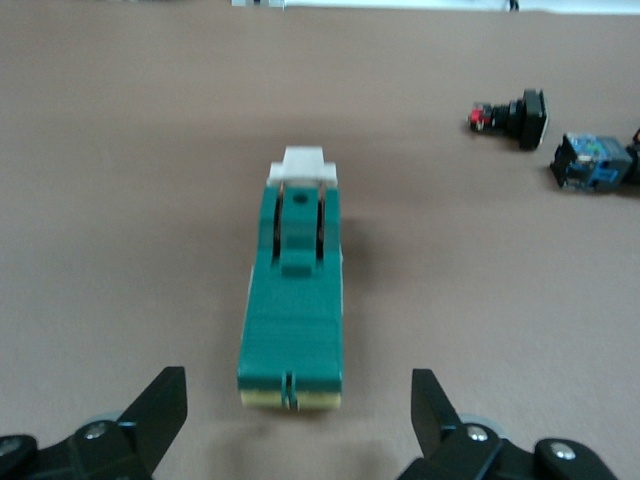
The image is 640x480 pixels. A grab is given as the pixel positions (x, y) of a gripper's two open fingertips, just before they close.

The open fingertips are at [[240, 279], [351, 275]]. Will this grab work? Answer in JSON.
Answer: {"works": true}

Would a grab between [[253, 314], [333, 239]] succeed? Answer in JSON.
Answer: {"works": false, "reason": "too_narrow"}

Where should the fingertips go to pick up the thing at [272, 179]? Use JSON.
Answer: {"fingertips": [[235, 271], [358, 276]]}

